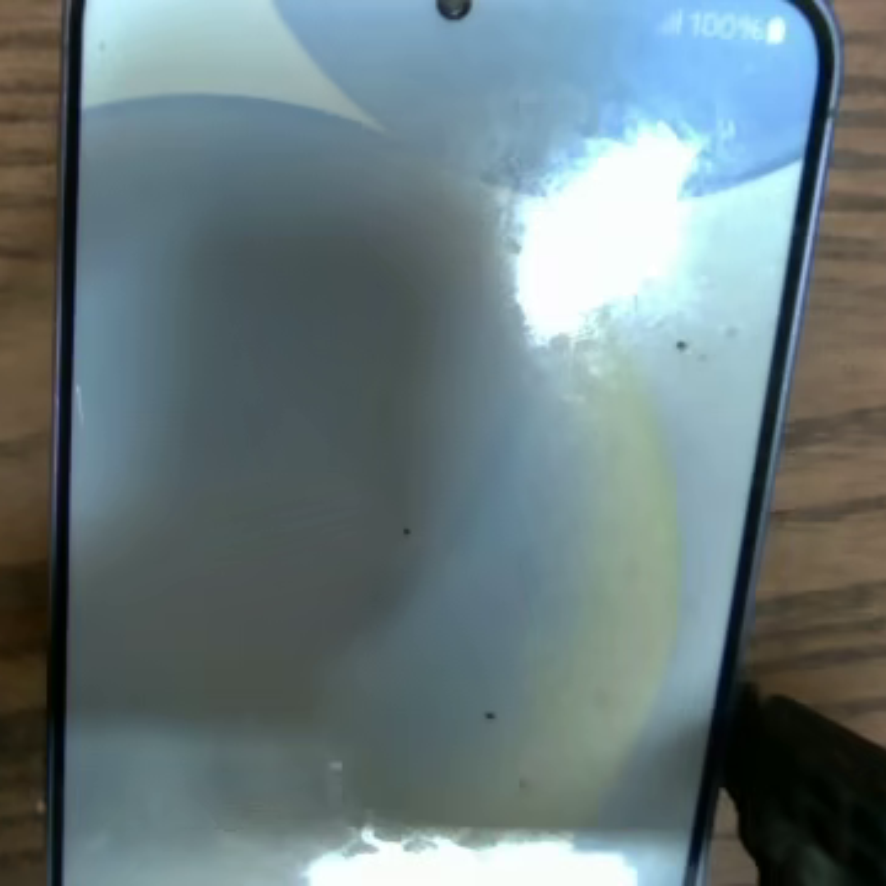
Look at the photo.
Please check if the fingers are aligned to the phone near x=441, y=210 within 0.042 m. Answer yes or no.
no
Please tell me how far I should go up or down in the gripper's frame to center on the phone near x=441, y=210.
up by 0.058 m
